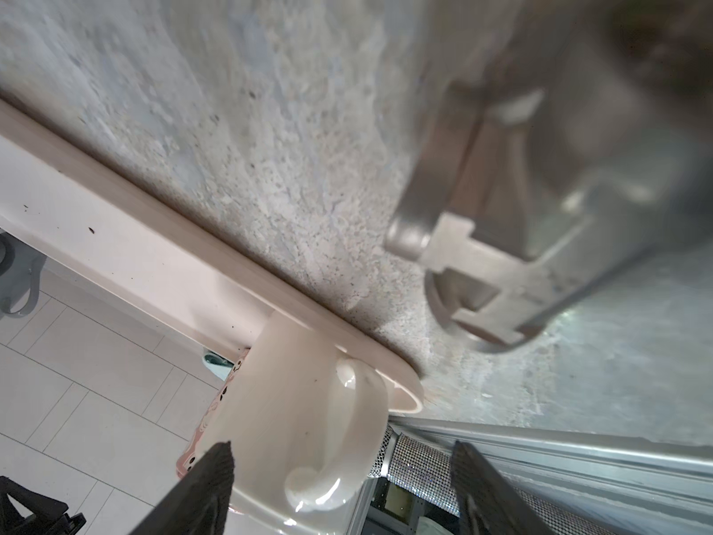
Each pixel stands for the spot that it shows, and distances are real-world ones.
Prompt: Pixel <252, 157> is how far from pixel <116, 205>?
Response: around 6.8 cm

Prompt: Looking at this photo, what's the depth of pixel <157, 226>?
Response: around 11.5 cm

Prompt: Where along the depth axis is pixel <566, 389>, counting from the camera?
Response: around 11.2 cm

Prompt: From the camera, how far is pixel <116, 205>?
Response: around 11.2 cm

